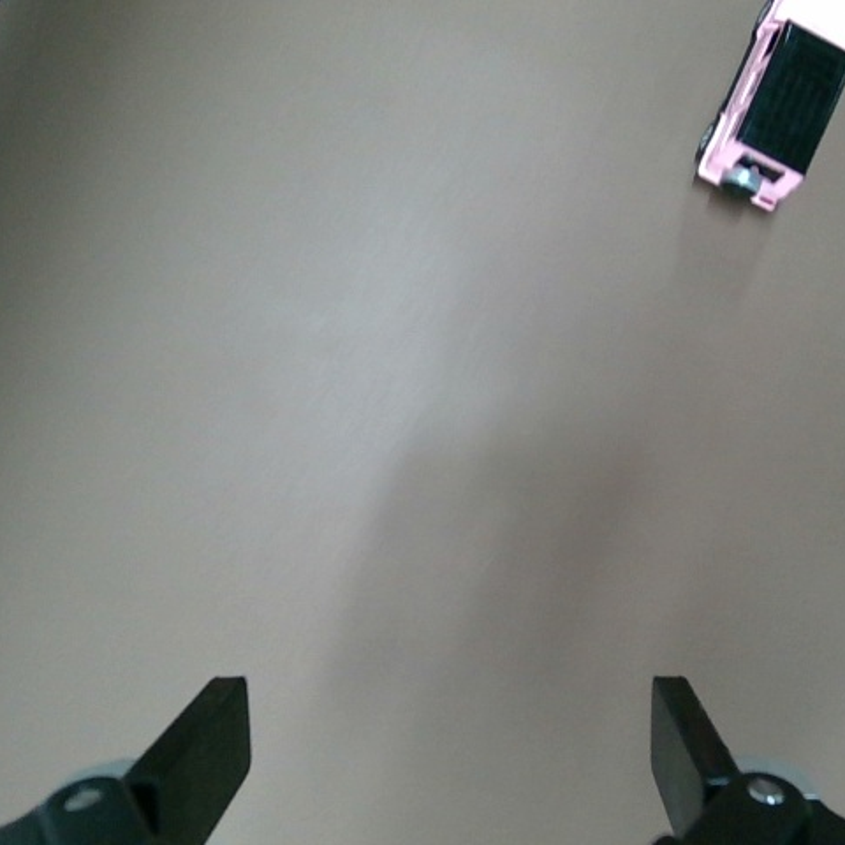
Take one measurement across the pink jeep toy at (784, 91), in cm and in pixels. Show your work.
Real size ≈ 5.5 cm
Edge pixels: (739, 70), (832, 113)
Size in the image = √((832 - 739)² + (113 - 70)²) = 102 px
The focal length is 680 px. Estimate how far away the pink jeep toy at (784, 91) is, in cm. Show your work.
Distance from the camera = focal length · real size / size in the image = 680 · 5.5 / 102 = 36.7 cm
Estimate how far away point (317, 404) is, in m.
0.378
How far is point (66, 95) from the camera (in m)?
0.361
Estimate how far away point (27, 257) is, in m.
0.363
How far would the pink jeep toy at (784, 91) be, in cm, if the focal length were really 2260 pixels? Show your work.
Distance from the camera = focal length · real size / size in the image = 2260 · 5.5 / 102 = 121.9 cm
